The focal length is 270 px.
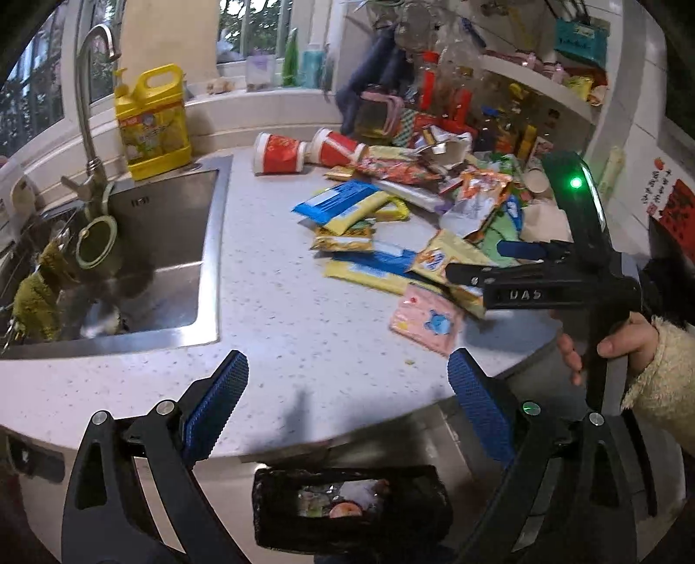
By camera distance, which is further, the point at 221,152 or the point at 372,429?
the point at 221,152

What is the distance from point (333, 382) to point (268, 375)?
4.9 cm

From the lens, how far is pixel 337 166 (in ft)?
1.39

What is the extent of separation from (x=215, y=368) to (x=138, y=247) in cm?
47.9

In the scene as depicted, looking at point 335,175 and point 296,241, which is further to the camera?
point 335,175

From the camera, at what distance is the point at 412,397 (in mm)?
187

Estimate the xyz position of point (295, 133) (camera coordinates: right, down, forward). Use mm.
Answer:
(-123, -336, 526)

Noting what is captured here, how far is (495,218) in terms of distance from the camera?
1.115 ft

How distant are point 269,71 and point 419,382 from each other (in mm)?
658

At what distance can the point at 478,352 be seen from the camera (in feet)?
0.72

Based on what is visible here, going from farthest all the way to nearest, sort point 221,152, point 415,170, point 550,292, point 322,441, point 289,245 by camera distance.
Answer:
point 221,152, point 415,170, point 289,245, point 322,441, point 550,292

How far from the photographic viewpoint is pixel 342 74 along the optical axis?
454 mm

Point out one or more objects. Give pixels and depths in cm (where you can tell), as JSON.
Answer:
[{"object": "bin", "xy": [348, 508]}, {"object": "wrappers", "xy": [395, 262], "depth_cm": 27.9}, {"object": "counter", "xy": [304, 321], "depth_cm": 22.4}]

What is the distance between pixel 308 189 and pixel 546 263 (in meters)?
0.33

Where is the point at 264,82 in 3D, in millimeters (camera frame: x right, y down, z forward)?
(-190, -448, 451)

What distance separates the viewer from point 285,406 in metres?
0.17

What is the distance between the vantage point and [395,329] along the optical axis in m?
0.23

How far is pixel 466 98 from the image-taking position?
1.460 ft
